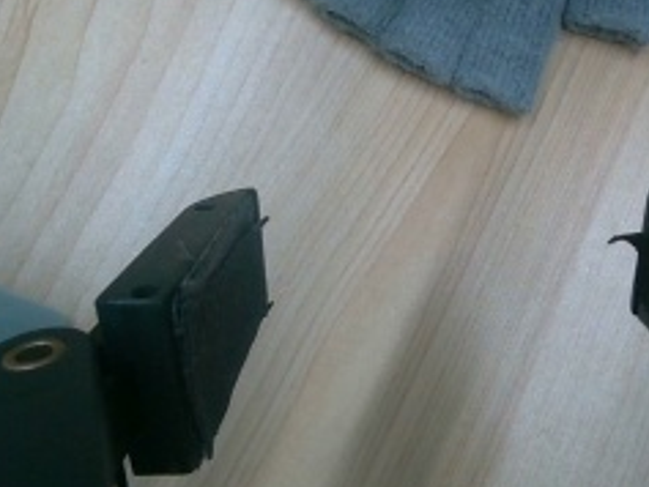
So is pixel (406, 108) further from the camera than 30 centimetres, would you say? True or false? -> False.
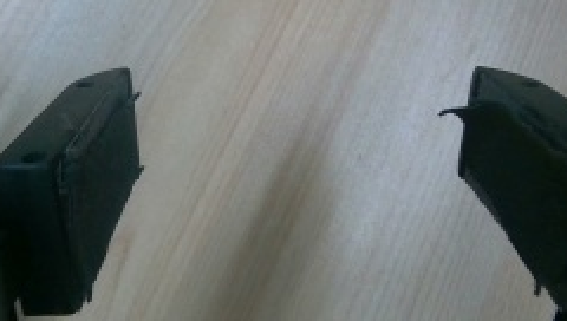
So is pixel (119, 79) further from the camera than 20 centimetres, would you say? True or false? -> False.
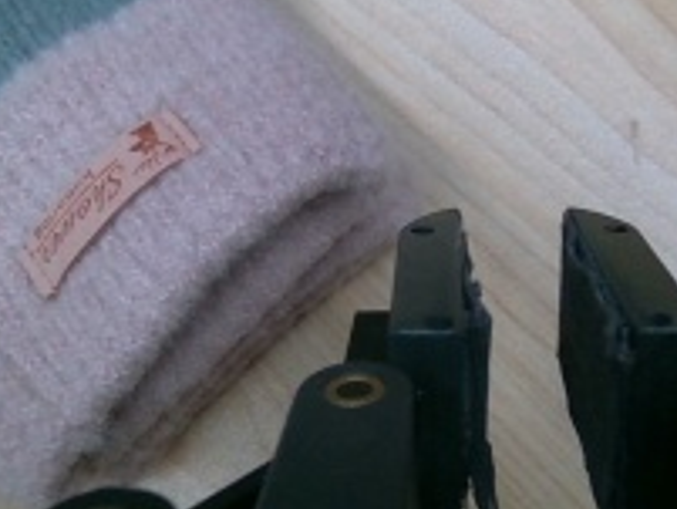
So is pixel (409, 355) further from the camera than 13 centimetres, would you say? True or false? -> False.
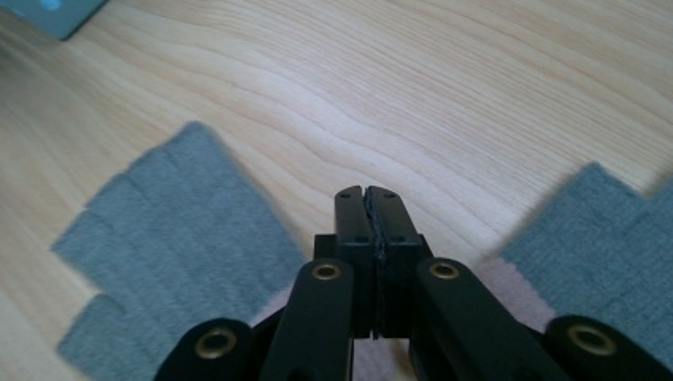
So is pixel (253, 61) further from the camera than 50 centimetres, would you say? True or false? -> False.
